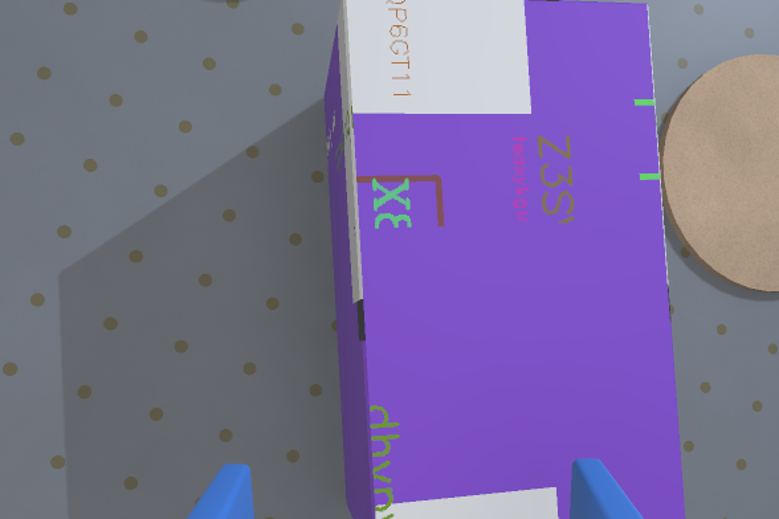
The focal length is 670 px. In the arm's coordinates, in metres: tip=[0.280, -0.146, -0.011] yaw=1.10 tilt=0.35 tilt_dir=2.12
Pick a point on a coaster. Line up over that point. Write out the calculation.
Coaster: pixel (766, 174)
Where the gripper would land: (406, 496)
Gap right in the picture ≈ 0.166 m
Gap up in the picture ≈ 0.108 m
Picture right, in the arm's axes = (cos(yaw), sin(yaw)) = (cos(1.10), sin(1.10)) = (0.454, 0.891)
Picture up, in the arm's axes = (-sin(yaw), cos(yaw)) = (-0.891, 0.454)
Move = gap right × picture right + gap up × picture up = 0.166 × (0.454, 0.891) + 0.108 × (-0.891, 0.454) = (-0.021, 0.197) m
New position = tip + move = (0.280, -0.146) + (-0.021, 0.197) = (0.259, 0.051) m
Distance to move = √((-0.021)² + 0.197²) = 0.198 m
Already lined up (within 0.02 m)? 0.198 ≥ 0.02, so no
